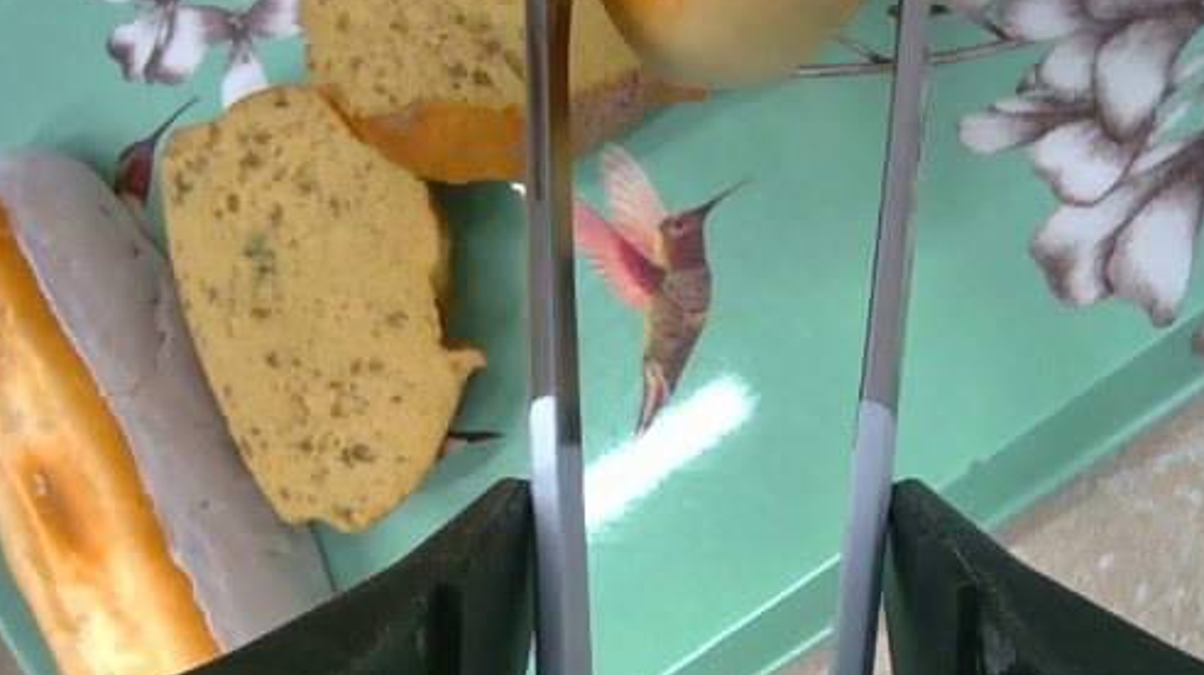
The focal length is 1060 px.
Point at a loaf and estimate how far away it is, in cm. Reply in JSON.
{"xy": [309, 236], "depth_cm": 25.8}
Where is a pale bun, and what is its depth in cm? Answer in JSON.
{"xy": [165, 571], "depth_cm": 26.1}
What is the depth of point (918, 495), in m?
0.135
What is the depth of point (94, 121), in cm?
30.7
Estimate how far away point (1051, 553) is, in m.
0.240
